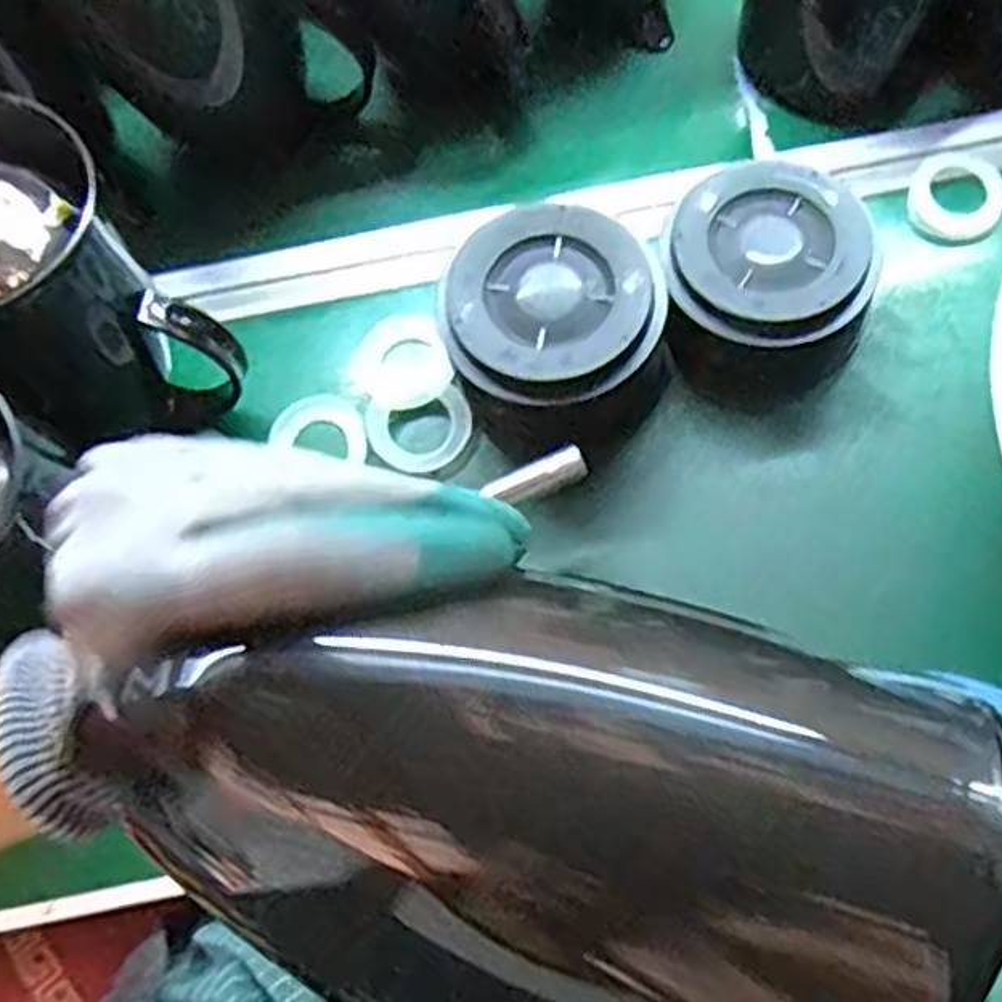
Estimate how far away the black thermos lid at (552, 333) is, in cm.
55.5
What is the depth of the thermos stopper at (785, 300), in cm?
56.8
